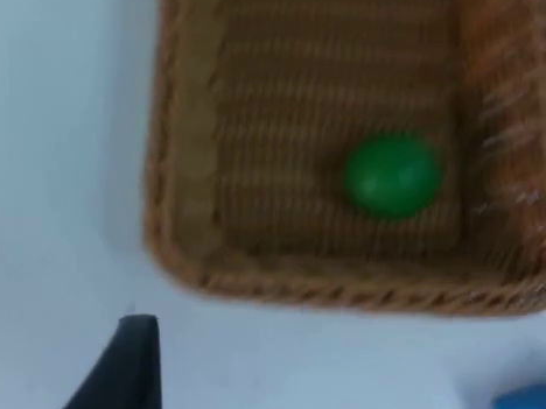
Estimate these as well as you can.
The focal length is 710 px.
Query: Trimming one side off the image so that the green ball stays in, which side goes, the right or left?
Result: left
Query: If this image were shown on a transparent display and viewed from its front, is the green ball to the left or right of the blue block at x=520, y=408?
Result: left
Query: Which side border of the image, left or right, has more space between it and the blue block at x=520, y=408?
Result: left
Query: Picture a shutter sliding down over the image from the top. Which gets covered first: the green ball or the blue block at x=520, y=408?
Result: the green ball
